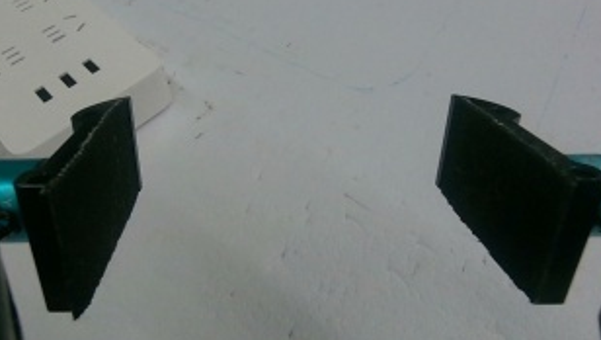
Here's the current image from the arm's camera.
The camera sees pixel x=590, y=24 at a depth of 28 centimeters.
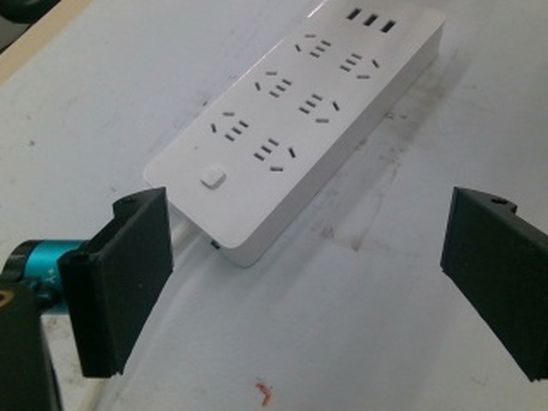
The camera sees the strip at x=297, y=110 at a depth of 23 centimeters.
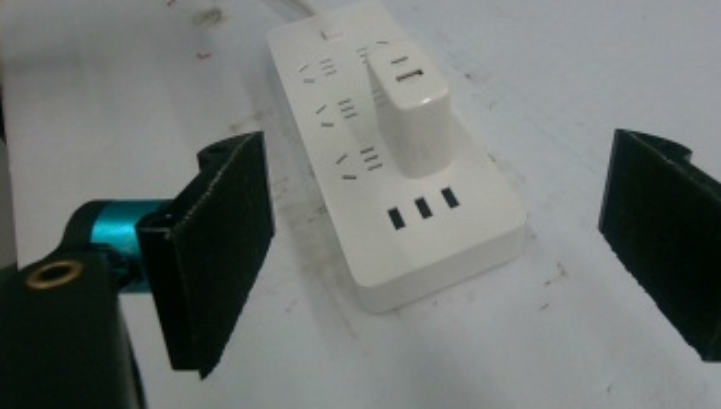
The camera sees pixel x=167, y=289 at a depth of 8 centimeters.
